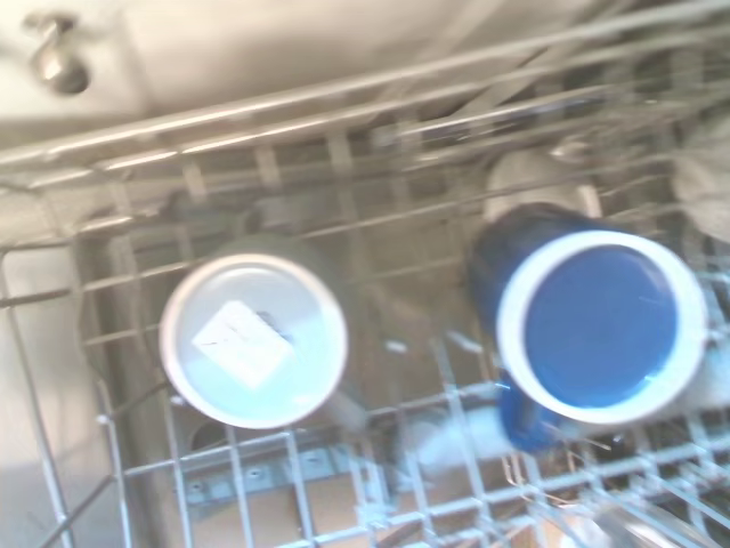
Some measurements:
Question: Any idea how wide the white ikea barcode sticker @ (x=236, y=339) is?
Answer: 35 millimeters or so.

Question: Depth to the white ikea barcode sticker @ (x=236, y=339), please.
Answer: Estimated at 295 millimeters.

